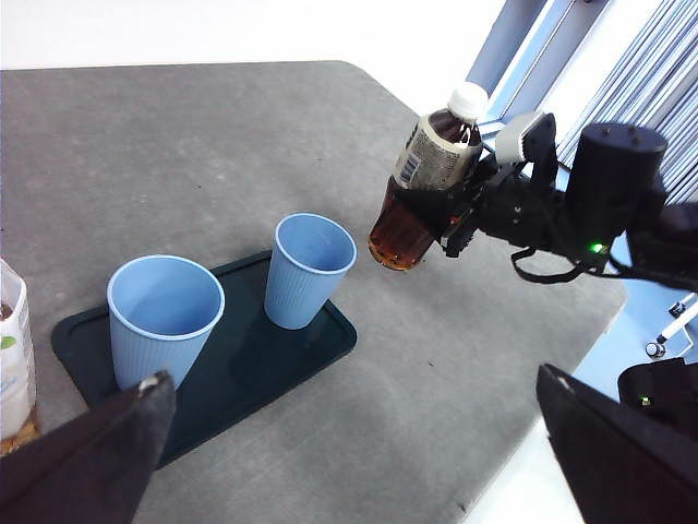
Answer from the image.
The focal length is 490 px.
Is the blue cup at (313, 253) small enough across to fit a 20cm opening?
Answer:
Yep
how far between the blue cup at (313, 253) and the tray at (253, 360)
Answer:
Roughly 12.8cm.
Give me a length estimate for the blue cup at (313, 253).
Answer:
Roughly 12.3cm at its longest.
